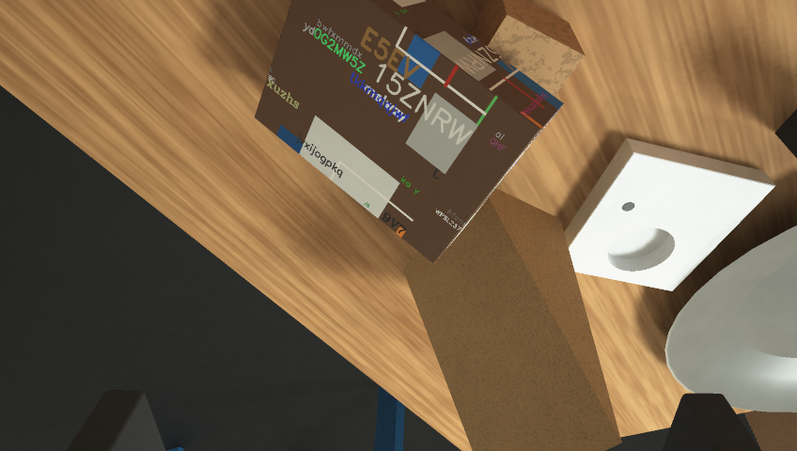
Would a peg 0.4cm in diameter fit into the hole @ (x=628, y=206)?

yes

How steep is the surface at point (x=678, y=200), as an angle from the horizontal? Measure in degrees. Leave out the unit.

0

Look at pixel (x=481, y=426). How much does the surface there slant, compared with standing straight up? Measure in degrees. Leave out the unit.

24

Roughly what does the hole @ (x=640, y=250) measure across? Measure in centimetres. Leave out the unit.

4.0

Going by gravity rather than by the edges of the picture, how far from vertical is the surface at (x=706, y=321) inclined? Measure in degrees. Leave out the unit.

68

